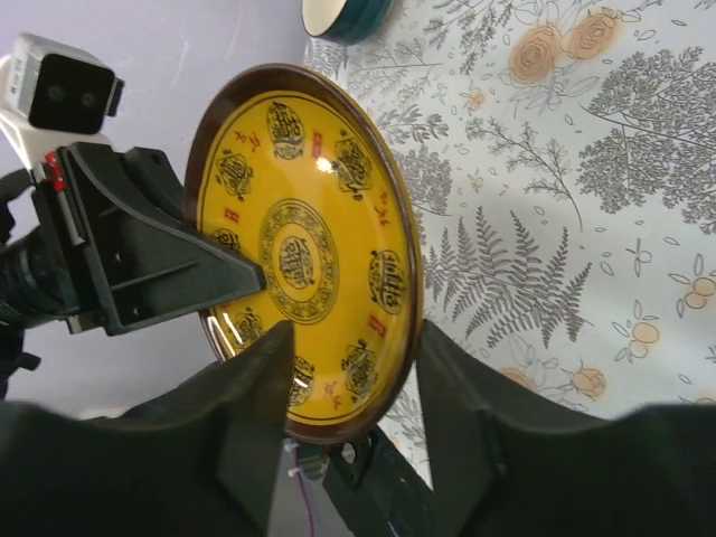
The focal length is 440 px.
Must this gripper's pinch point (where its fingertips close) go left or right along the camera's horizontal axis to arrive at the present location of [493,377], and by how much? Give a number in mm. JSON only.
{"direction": "right", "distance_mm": 30}

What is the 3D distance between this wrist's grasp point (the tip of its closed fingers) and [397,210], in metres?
0.043

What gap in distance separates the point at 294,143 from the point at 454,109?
0.231m

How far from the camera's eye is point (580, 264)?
10.58 inches

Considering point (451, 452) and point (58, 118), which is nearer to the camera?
point (451, 452)

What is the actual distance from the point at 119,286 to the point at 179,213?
49 millimetres

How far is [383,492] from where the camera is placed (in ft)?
1.346

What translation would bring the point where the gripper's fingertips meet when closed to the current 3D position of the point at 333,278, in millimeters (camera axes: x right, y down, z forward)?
(-8, -17, 27)

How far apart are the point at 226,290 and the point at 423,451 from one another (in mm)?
242

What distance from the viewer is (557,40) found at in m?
0.288

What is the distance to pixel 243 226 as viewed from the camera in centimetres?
21.2

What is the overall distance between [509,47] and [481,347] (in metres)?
0.222

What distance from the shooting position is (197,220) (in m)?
0.225

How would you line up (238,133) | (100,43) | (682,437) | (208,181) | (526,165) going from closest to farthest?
(682,437) → (238,133) → (208,181) → (526,165) → (100,43)

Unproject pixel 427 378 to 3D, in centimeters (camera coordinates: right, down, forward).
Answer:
(1.9, 2.9, 12.0)

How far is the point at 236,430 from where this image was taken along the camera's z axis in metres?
0.079

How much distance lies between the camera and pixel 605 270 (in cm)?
25.6

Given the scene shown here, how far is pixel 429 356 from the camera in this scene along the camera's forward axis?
117 millimetres

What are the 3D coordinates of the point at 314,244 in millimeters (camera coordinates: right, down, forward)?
(-18, -12, 180)

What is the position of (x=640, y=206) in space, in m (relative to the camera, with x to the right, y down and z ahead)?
(0.157, -0.037, 0.242)

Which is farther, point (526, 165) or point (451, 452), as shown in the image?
point (526, 165)

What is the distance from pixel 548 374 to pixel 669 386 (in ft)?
0.224

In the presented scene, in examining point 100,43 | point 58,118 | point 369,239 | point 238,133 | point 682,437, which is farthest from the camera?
point 100,43

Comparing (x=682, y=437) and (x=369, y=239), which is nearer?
(x=682, y=437)

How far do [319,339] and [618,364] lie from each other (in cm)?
17.6

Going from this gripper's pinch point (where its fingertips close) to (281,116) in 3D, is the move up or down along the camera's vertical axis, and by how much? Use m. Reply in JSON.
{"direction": "up", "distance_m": 0.081}

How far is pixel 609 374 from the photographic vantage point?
252 mm
